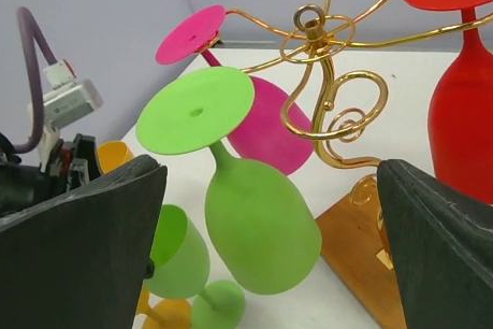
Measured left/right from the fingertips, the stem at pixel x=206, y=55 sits 6 cm to the left.
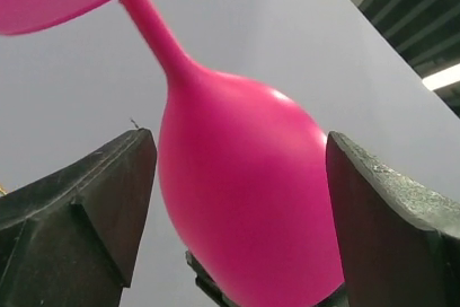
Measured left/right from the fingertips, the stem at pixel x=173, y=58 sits 2 cm to the left.
